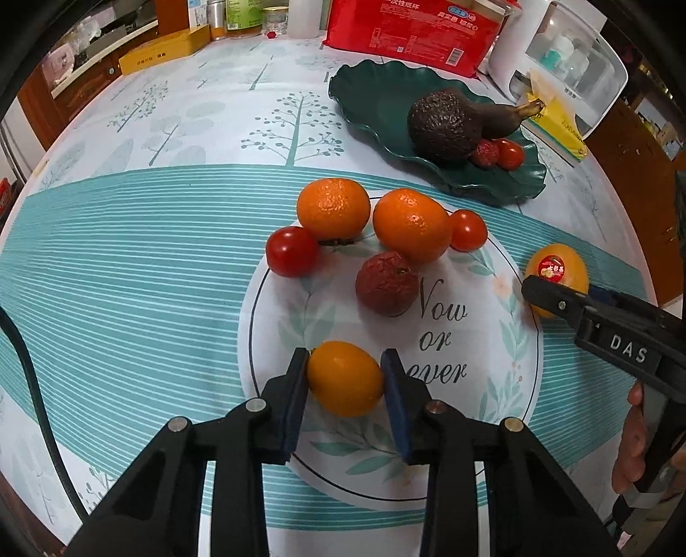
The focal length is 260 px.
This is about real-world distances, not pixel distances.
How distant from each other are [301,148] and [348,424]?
0.635 feet

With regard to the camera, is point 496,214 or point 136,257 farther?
point 496,214

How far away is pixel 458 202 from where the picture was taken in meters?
0.187

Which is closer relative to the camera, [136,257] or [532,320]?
[136,257]

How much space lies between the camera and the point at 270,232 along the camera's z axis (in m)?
0.154

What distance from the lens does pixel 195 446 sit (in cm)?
6.1

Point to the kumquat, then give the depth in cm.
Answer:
(345,377), 10.1 cm

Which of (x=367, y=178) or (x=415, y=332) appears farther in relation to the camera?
(x=367, y=178)

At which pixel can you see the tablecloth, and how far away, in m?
(128, 266), 0.132 m

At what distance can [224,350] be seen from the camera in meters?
0.126

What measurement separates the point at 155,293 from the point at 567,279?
0.258 m

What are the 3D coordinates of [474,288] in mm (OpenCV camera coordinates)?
(88, -1, 160)

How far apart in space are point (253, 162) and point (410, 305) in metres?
0.152

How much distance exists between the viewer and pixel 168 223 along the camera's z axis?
5.79 inches

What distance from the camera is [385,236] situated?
0.135 m

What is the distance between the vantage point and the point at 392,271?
125mm

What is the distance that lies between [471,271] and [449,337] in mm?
52

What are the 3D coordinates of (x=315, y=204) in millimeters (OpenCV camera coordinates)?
(-13, -43, 128)

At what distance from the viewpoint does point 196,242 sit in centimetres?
14.5
